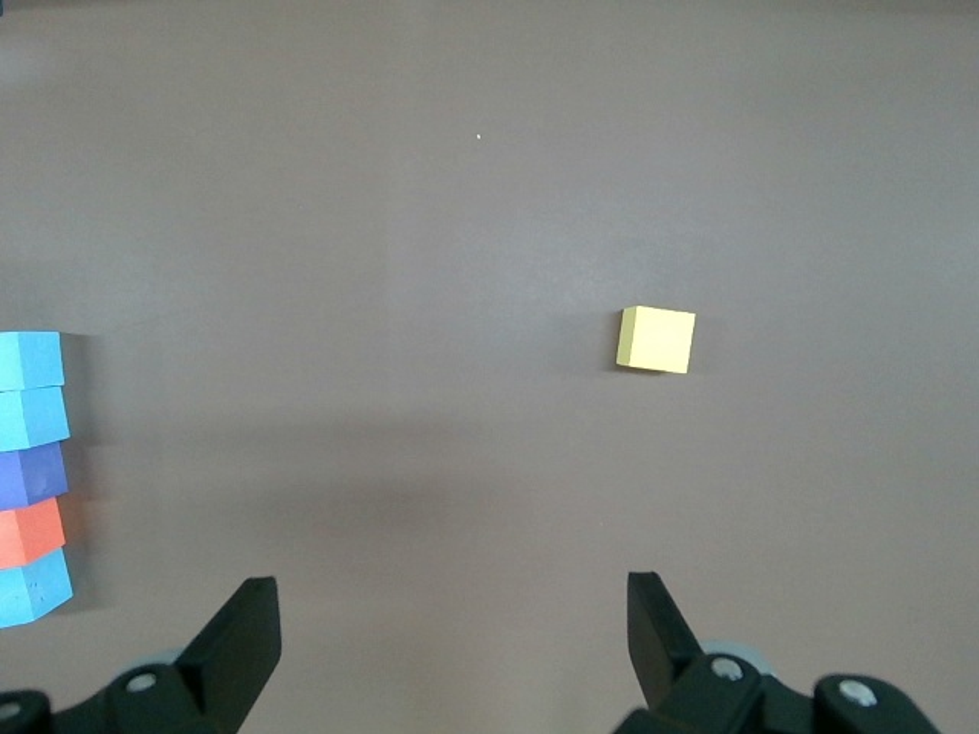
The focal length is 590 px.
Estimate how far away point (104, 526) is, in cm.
66.2
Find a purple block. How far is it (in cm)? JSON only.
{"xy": [32, 473], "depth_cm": 60.6}
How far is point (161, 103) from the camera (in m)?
0.63
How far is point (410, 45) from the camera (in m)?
0.63
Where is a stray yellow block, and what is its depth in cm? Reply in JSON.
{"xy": [658, 335], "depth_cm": 59.5}
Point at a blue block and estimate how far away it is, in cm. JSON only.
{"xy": [35, 587], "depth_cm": 61.0}
